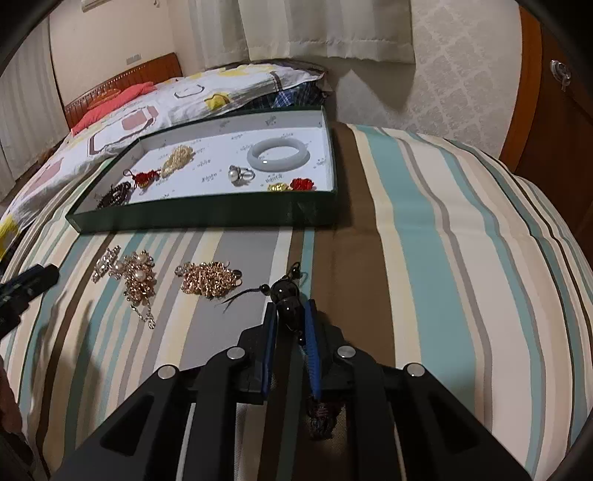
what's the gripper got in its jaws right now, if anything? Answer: a dark beaded trinket
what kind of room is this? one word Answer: bedroom
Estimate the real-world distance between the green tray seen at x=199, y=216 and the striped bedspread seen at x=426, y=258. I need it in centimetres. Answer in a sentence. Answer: The Euclidean distance from the green tray seen at x=199, y=216 to the striped bedspread seen at x=426, y=258 measures 18 centimetres.
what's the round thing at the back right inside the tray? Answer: It's a pale, smooth ring that looks like a bangle.
